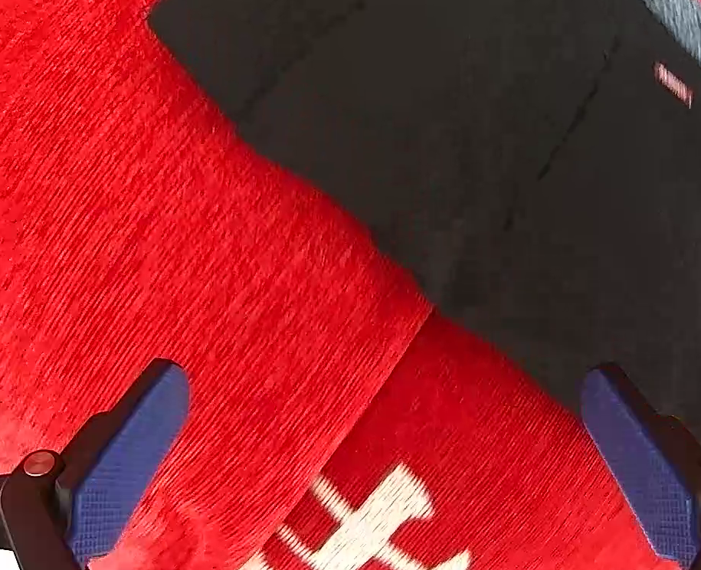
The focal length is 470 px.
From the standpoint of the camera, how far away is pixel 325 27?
0.428 feet

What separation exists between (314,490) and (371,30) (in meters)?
0.158

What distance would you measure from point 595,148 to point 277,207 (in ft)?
0.371

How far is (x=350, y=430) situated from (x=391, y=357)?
30 millimetres

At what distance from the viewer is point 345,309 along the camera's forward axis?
0.156 meters

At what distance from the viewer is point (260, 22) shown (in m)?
0.127

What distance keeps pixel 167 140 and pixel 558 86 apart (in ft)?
0.438

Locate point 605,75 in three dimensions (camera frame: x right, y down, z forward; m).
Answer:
(0.096, -0.077, 0.148)

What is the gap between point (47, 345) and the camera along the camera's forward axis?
0.135 meters

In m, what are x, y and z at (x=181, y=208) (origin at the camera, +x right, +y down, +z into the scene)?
(-0.052, -0.022, 0.140)

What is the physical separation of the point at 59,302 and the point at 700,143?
25.2 centimetres

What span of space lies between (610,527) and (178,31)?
0.252 metres

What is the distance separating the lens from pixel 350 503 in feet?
0.536

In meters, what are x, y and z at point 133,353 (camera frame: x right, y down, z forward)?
(-0.070, 0.023, 0.141)

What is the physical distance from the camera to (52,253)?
13.2 centimetres

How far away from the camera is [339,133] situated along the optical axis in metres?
0.134

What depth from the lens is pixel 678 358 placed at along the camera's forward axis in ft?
0.519

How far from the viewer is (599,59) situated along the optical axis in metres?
0.147
